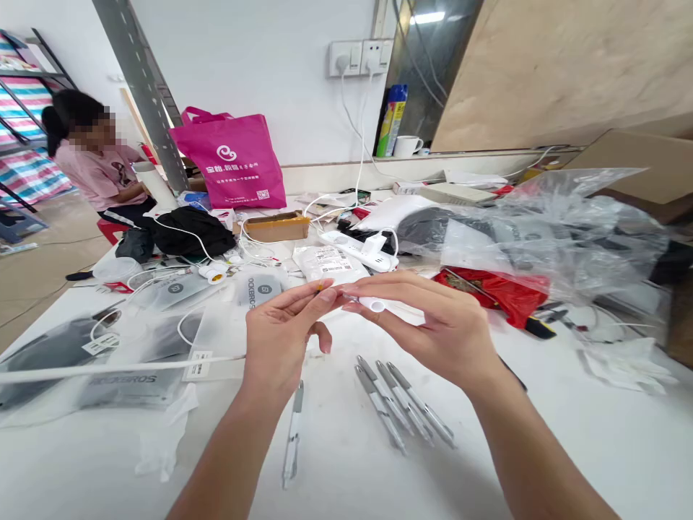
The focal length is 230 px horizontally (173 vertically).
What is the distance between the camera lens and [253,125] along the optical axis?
0.652m

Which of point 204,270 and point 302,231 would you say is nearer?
point 204,270

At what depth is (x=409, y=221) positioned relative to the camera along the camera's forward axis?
2.070 ft

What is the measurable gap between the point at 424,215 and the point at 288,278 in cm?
41.3

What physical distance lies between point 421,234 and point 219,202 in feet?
2.258

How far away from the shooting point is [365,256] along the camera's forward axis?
1.949ft

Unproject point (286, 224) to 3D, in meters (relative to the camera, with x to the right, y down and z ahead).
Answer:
(-0.171, -0.132, 0.616)

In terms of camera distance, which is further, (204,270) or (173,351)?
(204,270)

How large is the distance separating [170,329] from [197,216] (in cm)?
41.0

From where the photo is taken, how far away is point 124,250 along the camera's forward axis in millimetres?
513

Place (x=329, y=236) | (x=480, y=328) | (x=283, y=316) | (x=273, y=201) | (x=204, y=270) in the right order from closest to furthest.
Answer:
(x=480, y=328) → (x=283, y=316) → (x=204, y=270) → (x=329, y=236) → (x=273, y=201)

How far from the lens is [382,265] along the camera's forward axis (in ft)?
1.929

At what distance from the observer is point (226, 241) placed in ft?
1.998

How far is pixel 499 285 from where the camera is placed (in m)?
0.529

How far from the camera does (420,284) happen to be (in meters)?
0.203

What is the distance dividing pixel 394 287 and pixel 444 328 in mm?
55

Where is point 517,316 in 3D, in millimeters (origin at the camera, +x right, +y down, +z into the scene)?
(312, 139, 479)

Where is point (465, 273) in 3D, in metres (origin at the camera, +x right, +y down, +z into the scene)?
(0.276, 0.042, 0.591)

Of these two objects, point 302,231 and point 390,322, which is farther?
point 302,231

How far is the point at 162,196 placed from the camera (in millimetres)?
770

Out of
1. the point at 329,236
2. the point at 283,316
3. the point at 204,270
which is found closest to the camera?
the point at 283,316

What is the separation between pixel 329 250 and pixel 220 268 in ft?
0.921

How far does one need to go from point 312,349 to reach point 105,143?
161.7 cm
